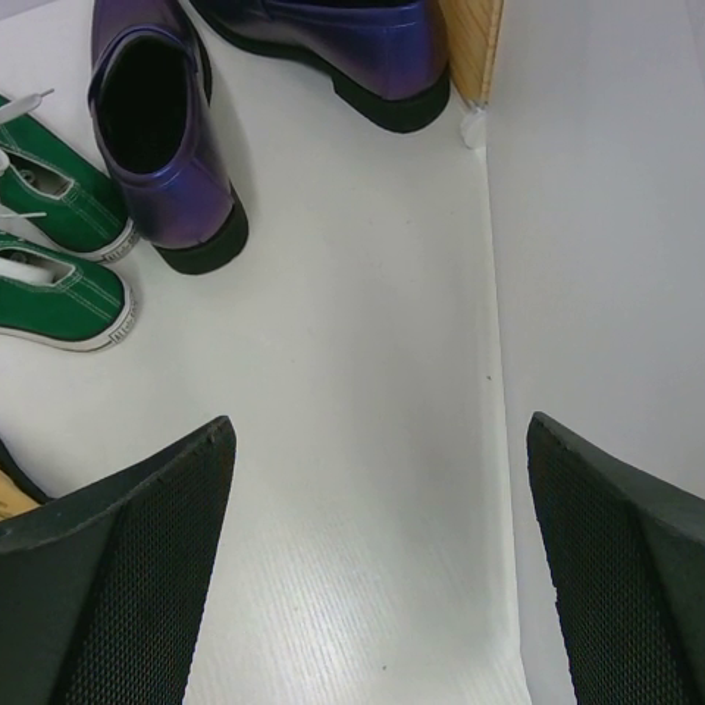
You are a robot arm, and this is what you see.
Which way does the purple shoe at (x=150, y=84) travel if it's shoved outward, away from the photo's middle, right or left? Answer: left
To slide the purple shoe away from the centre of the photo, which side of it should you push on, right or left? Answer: right
